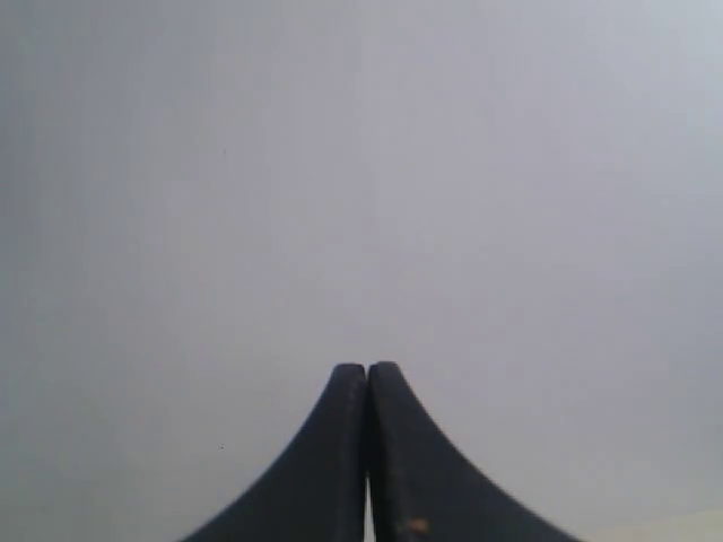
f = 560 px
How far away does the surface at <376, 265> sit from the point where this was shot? 69.3 cm
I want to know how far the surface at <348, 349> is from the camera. 69.5 cm
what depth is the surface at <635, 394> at 69.2 cm
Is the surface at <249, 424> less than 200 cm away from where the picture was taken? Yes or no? yes
